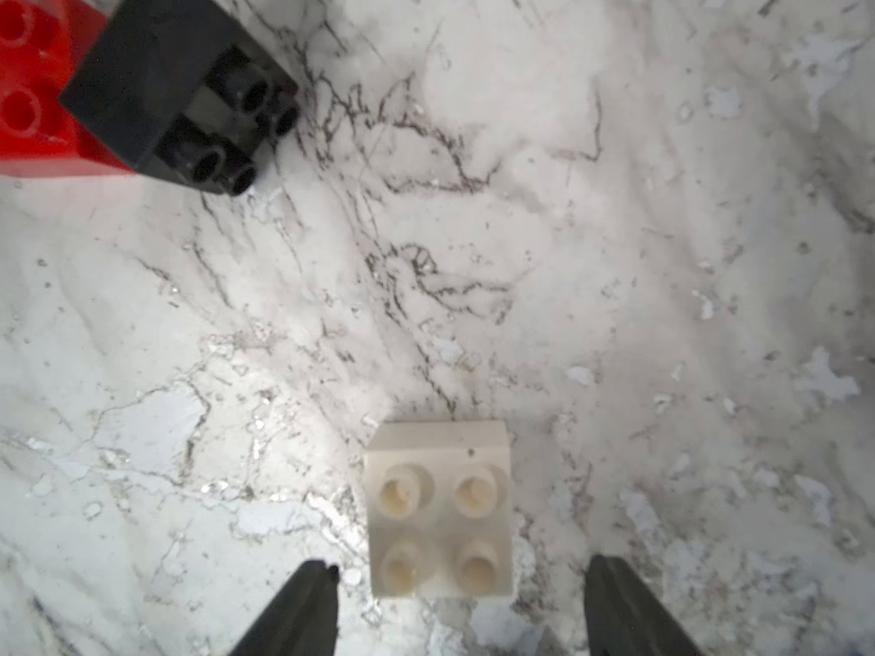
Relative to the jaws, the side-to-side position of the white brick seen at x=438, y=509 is 0.003 meters left.
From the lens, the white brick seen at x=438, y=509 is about 0.118 meters away.
